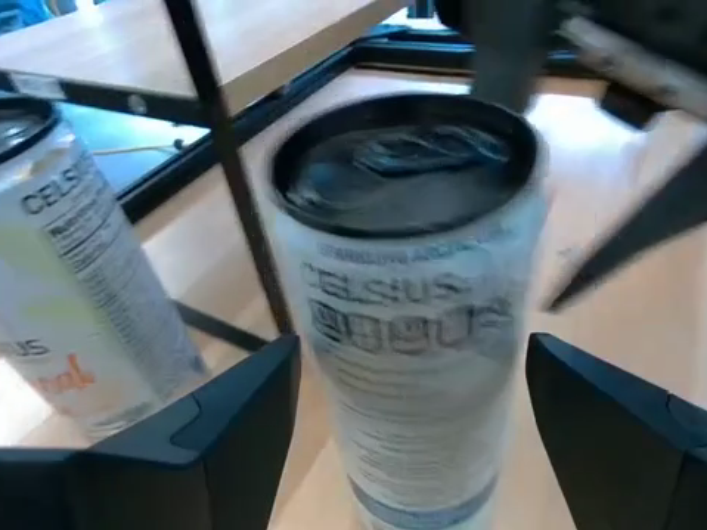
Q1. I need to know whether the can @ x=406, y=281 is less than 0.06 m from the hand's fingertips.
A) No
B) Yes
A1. B) Yes

